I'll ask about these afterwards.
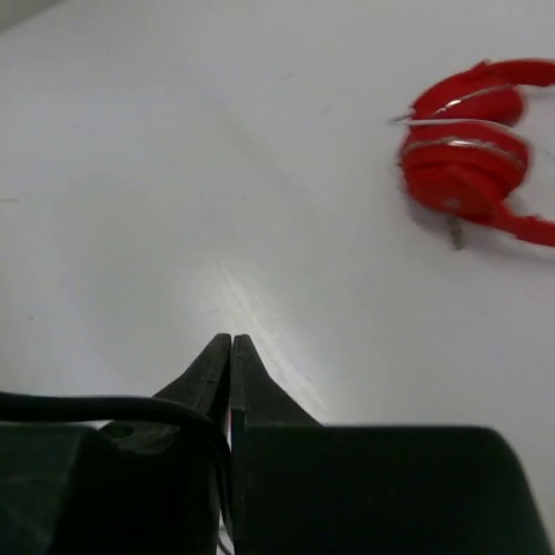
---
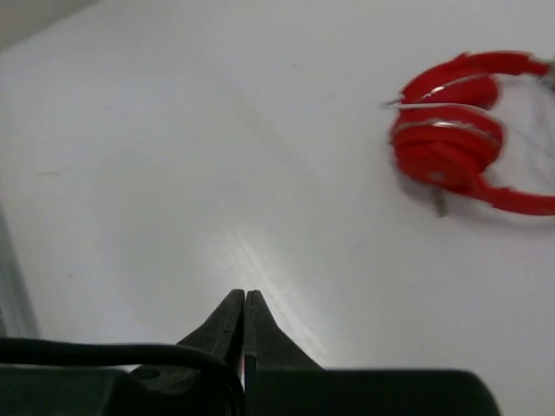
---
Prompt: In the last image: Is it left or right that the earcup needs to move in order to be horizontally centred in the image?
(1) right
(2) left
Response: (2)

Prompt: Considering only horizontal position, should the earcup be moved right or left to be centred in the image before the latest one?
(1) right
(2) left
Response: (2)

